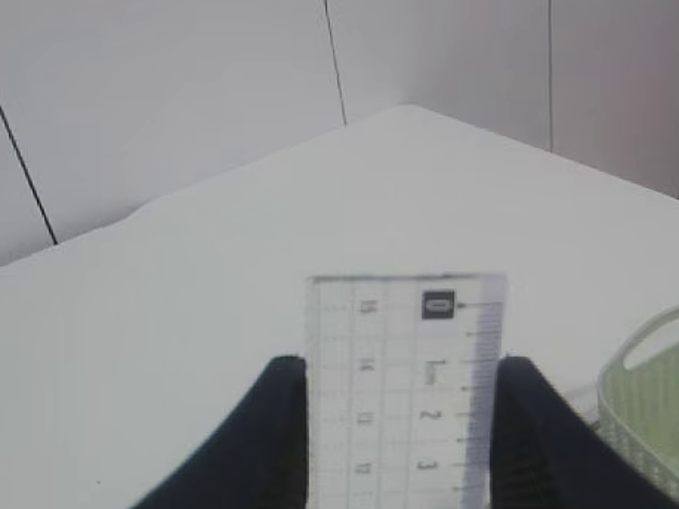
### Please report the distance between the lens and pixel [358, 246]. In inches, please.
27.6 inches

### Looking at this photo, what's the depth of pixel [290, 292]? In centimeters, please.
65.3 centimeters

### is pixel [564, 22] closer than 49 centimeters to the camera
No

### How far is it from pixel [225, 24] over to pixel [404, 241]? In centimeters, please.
33.3 centimeters

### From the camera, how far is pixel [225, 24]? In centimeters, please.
81.6 centimeters

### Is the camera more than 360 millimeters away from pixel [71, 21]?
Yes

